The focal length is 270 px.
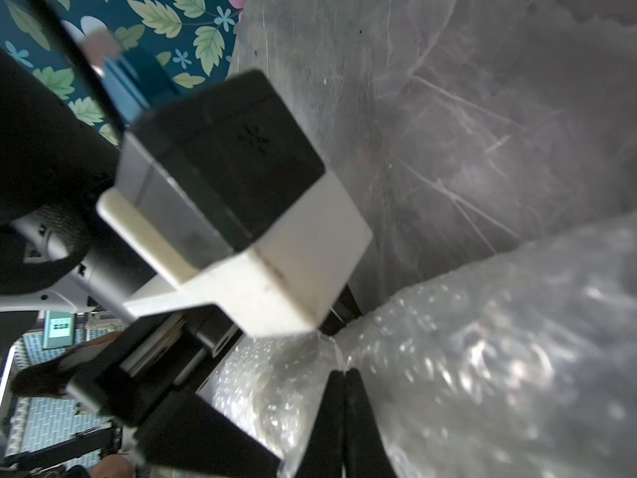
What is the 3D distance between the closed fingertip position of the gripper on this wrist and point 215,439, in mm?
45

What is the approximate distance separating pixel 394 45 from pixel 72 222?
176 millimetres

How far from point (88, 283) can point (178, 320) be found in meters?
0.05

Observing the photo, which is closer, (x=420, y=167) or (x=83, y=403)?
(x=83, y=403)

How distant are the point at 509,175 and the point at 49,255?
0.19 m

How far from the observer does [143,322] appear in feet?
0.33

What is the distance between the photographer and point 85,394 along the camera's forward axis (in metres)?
0.09

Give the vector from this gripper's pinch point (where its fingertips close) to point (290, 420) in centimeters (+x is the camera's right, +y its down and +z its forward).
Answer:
(-1.9, 2.5, 2.4)

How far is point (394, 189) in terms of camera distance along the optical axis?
14.7 centimetres

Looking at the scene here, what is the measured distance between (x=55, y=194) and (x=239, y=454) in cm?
11.7

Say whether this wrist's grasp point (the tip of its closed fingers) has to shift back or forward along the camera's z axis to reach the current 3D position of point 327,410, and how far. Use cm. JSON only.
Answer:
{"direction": "back", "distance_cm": 1.9}

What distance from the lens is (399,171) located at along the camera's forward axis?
0.474 ft

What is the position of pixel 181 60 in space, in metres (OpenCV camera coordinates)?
(-0.256, -0.313, 0.513)

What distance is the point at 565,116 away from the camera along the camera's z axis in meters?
0.09

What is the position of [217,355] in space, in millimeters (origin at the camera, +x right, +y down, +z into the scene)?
(-42, 46, 116)

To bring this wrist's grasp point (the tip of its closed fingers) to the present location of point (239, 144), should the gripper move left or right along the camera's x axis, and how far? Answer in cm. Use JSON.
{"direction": "left", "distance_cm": 2.0}

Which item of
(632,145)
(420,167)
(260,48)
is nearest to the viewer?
(632,145)

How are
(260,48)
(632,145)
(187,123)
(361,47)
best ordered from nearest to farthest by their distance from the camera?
(187,123)
(632,145)
(361,47)
(260,48)

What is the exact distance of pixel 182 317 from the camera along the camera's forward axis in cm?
10.7

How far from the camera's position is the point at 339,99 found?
18.9 cm

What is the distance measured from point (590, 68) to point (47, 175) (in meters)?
0.20

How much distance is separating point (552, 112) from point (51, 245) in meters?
0.19

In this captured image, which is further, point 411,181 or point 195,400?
point 411,181

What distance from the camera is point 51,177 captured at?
0.11m

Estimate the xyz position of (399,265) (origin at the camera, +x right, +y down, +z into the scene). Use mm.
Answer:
(45, 13, 143)

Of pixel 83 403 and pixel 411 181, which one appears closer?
pixel 83 403

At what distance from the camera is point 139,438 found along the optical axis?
0.09m
